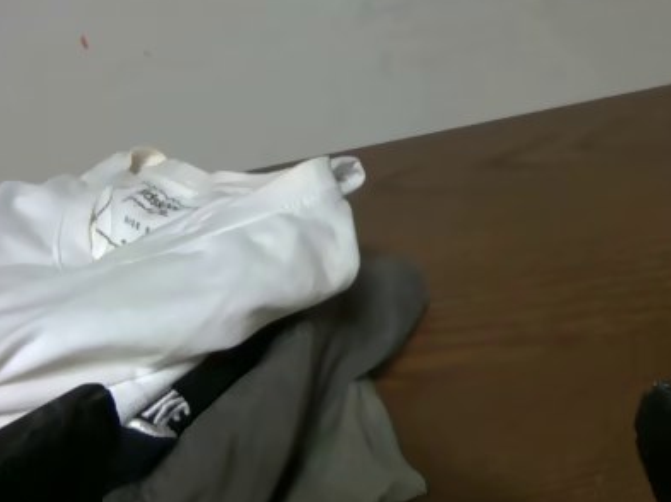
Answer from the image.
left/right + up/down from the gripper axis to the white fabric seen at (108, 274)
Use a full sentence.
The sideways and vertical offset from the gripper's axis to the white fabric seen at (108, 274) is 11 cm to the left and 5 cm down.
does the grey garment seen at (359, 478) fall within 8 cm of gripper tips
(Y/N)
N.
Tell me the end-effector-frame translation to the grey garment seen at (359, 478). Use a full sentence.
Using the gripper's own axes, the move from the fingertips to the grey garment seen at (359, 478) is 1 cm to the left, 14 cm down and 10 cm forward.
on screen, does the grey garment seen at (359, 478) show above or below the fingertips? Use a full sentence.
The grey garment seen at (359, 478) appears below the fingertips in the image.
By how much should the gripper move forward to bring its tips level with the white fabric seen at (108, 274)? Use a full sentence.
Measured along the approach axis, the fingertips are short of the white fabric seen at (108, 274) by 13 cm.
